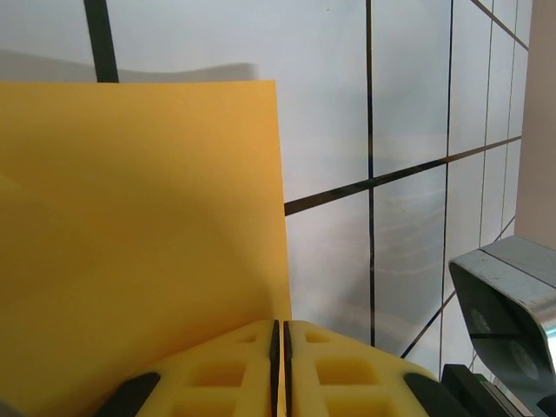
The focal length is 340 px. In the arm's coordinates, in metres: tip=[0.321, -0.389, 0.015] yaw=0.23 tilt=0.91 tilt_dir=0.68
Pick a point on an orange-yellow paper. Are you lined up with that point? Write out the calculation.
Orange-yellow paper: pixel (143, 232)
Going straight down, the gripper lands at: (262, 328)
Gap right in the picture ≈ -0.035 m
Gap up in the picture ≈ 0.032 m
Picture right, in the arm's axes = (cos(yaw), sin(yaw)) = (cos(0.23), sin(0.23)) = (0.974, 0.228)
Picture up, in the arm's axes = (-sin(yaw), cos(yaw)) = (-0.228, 0.974)
Move = gap right × picture right + gap up × picture up = -0.035 × (0.974, 0.228) + 0.032 × (-0.228, 0.974) = (-0.041, 0.023) m
New position = tip + move = (0.321, -0.389) + (-0.041, 0.023) = (0.280, -0.366) m
Distance to move = √((-0.041)² + 0.023²) = 0.047 m
Lined up (within 0.02 m)? 0.047 ≥ 0.02, so no
